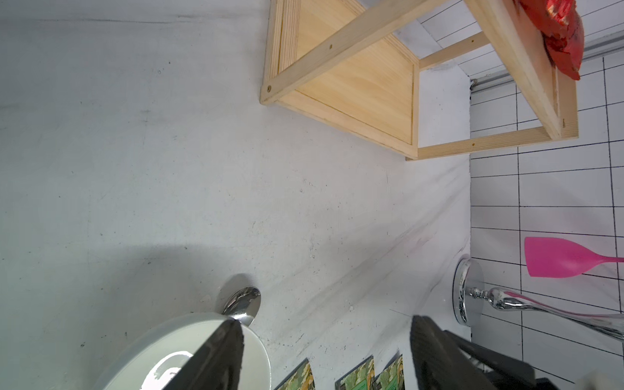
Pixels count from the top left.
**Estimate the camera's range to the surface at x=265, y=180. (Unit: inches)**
About 11.1 inches.

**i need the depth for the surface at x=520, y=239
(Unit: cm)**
About 63.1 centimeters.

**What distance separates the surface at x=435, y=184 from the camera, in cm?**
About 55.4 centimeters.

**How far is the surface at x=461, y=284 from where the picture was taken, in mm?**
About 584 millimeters.

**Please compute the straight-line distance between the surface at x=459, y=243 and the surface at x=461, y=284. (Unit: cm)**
About 9.6 centimeters.

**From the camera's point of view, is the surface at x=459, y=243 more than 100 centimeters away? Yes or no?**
No.

